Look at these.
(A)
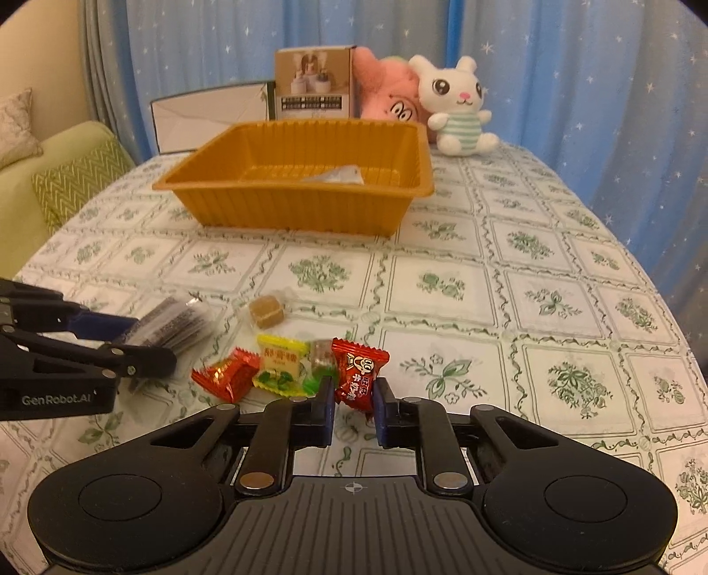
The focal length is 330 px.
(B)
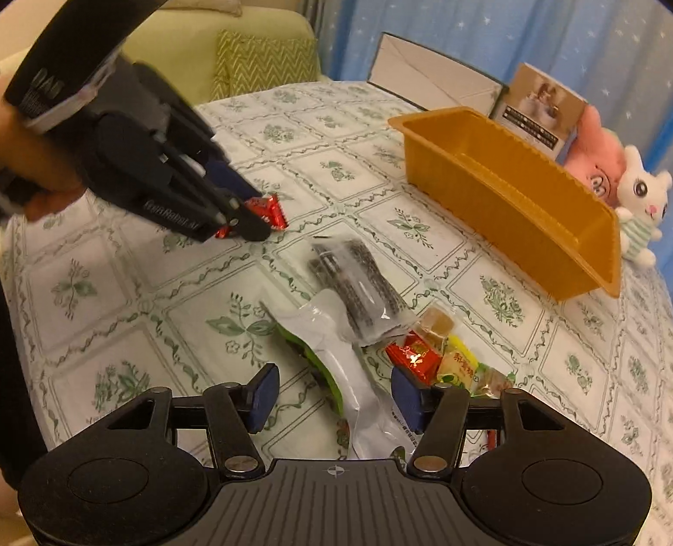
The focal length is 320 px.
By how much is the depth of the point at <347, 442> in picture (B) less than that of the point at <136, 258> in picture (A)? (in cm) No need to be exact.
15 centimetres
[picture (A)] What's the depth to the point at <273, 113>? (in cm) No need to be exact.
51 centimetres
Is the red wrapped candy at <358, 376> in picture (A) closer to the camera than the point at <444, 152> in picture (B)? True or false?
true
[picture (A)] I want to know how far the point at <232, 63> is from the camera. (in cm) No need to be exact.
75 centimetres
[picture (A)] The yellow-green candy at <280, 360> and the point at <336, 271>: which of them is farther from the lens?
the point at <336, 271>
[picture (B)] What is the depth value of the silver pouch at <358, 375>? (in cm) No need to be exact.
15 centimetres
